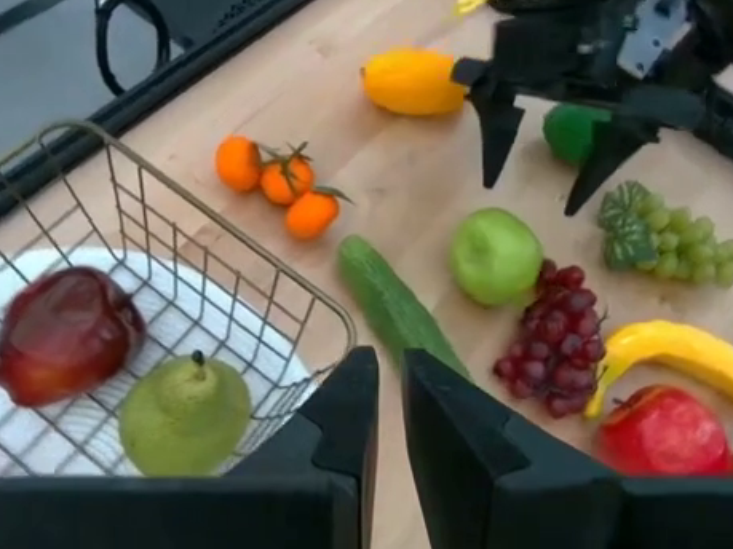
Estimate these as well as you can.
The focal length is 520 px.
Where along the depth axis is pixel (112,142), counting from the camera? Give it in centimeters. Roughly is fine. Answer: 29 cm
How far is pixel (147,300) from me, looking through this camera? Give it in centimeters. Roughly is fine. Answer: 38 cm
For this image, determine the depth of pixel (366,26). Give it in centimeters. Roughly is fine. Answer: 56 cm
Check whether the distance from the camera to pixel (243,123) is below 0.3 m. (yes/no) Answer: No
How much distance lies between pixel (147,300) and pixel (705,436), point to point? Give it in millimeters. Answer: 397 mm
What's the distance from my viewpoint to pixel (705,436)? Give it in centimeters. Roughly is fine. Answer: 35 cm
